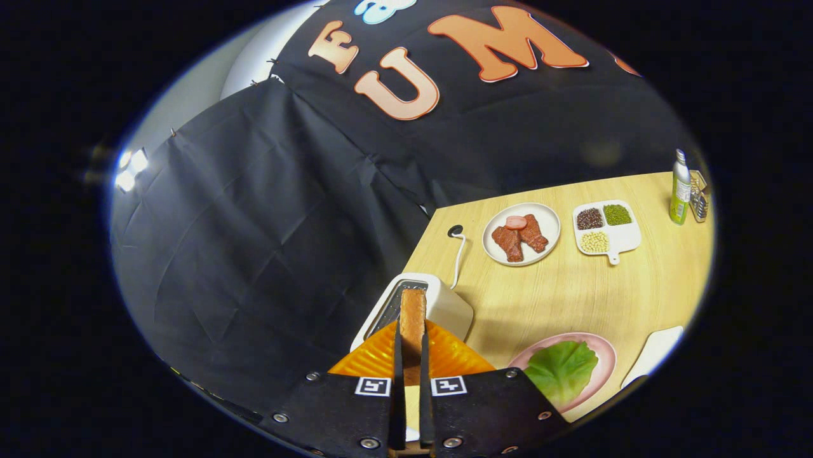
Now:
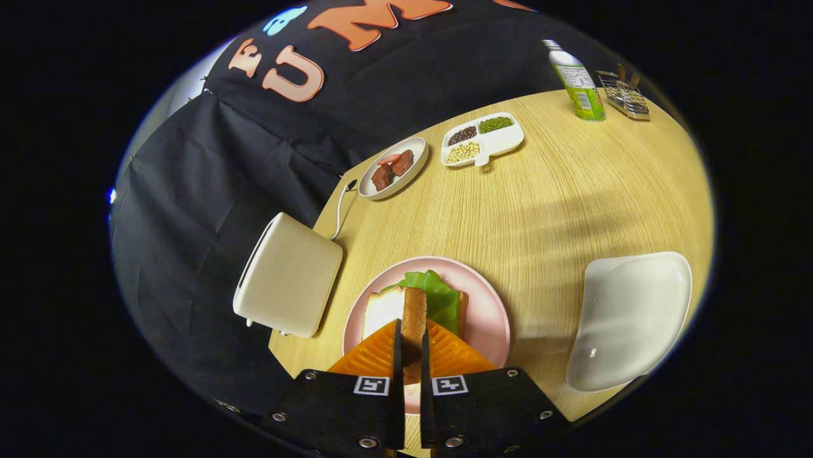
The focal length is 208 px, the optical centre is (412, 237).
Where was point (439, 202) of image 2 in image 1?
[575, 286]
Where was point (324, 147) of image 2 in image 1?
[410, 173]
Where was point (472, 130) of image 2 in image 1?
[597, 214]
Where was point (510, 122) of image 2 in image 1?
[630, 217]
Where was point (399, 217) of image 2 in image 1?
[537, 291]
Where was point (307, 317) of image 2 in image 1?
hidden
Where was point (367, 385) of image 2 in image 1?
on the gripper
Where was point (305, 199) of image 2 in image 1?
[382, 223]
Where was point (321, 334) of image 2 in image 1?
hidden
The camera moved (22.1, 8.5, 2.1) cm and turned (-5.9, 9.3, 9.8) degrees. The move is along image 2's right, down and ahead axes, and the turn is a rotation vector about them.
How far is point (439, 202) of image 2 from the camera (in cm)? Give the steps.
In image 1: (575, 286)
Lens distortion: too large to triangulate
Depth ≈ 32.1 cm
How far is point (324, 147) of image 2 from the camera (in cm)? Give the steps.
In image 1: (410, 173)
Lens distortion: too large to triangulate
Depth ≈ 89.1 cm
